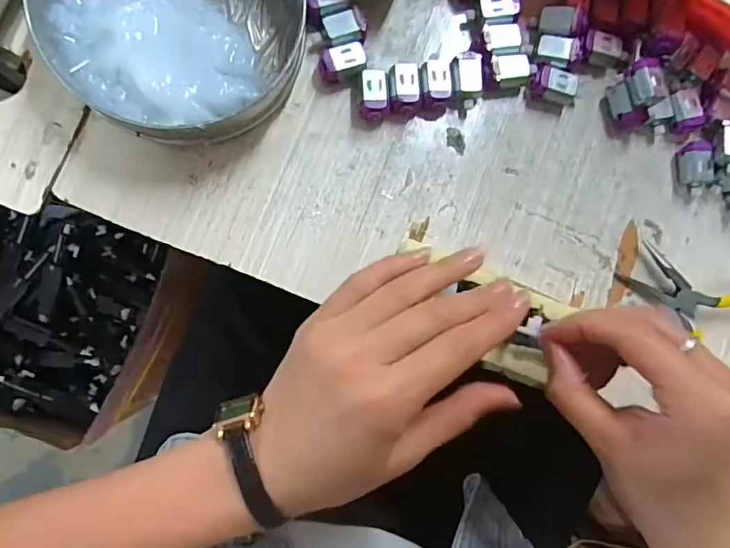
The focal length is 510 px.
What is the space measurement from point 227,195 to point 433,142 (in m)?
0.131

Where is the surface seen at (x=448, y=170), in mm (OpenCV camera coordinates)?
(53, -65, 323)

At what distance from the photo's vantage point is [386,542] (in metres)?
0.351

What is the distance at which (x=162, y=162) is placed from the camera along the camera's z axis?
0.305 meters

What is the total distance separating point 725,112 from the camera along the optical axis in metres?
0.326

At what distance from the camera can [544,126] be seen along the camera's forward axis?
1.083 ft

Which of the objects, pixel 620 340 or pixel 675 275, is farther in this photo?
pixel 675 275

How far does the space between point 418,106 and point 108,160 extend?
0.608 feet

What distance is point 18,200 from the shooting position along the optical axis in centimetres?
29.8

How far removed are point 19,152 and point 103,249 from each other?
35.3cm

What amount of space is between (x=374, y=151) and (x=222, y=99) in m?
0.093

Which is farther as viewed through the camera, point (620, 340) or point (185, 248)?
point (185, 248)

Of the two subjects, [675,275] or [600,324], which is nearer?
[600,324]

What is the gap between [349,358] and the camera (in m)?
0.216

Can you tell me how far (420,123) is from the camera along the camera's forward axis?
0.321 metres

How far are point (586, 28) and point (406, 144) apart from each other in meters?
0.133

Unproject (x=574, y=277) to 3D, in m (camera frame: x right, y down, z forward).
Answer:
(0.134, 0.002, 0.323)

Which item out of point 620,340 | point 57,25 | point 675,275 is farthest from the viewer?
point 675,275

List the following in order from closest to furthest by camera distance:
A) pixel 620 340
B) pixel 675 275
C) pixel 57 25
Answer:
pixel 620 340 → pixel 57 25 → pixel 675 275

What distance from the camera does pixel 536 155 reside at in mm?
329

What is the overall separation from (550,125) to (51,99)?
0.998 feet

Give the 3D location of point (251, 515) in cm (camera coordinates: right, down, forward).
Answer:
(-5.0, 10.7, 23.0)

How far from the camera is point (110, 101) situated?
297 millimetres
